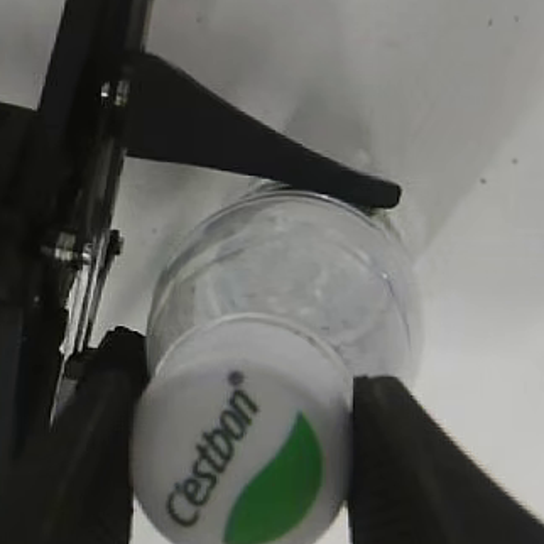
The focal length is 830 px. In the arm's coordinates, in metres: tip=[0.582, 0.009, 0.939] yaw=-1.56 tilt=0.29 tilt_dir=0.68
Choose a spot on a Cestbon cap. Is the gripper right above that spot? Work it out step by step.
Cestbon cap: pixel (239, 462)
Where the gripper would land: (244, 439)
Error right in the picture ≈ 0.001 m
Error up in the picture ≈ 0.002 m
Picture right, in the arm's axes = (cos(yaw), sin(yaw)) = (cos(-1.56), sin(-1.56)) = (0.011, -1.000)
Picture up, in the arm's axes = (-sin(yaw), cos(yaw)) = (1.000, 0.011)
Move = error right × picture right + error up × picture up = 0.001 × (0.011, -1.000) + 0.002 × (1.000, 0.011) = (0.002, -0.001) m
New position = tip + move = (0.582, 0.009) + (0.002, -0.001) = (0.584, 0.008) m
Length of the move = √(0.002² + (-0.001)²) = 0.002 m
Lined up (within 0.02 m)? 0.002 < 0.02, so yes
